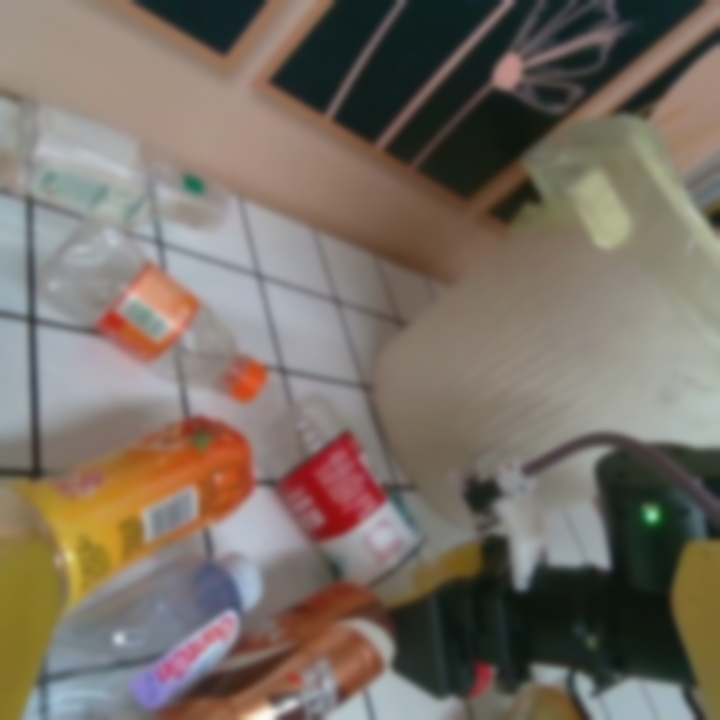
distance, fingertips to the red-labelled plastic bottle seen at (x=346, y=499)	12.7 inches
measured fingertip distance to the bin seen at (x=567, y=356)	15.5 inches
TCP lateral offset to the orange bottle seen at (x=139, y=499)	Left: 4.2 inches
